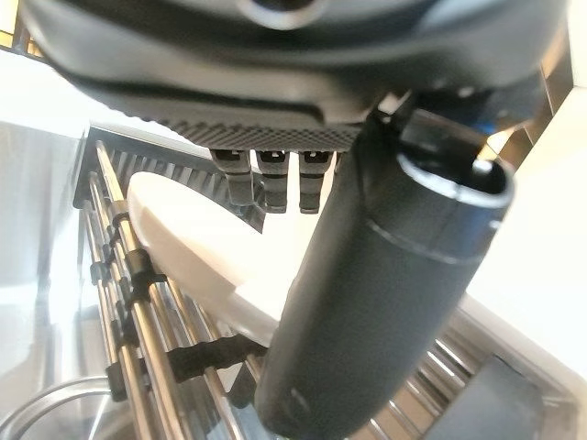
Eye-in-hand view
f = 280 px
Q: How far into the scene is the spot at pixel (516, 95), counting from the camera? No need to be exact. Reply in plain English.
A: The distance from the camera to the spot at pixel (516, 95) is 2 in.
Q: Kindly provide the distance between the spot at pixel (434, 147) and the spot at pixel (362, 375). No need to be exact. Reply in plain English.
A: The actual distance between the spot at pixel (434, 147) and the spot at pixel (362, 375) is close to 2 in.
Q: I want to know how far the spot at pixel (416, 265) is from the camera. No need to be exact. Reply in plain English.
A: The spot at pixel (416, 265) appears at a camera distance of 2 in.
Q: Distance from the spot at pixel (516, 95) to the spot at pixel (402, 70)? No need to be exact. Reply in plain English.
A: The Euclidean distance from the spot at pixel (402, 70) to the spot at pixel (516, 95) measures 1 in.
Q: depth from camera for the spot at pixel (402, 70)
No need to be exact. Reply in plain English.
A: Seen from the camera, the spot at pixel (402, 70) lies at a depth of 2 in.
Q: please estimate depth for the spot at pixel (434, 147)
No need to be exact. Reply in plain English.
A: In camera coordinates, the spot at pixel (434, 147) has a depth of 2 in.
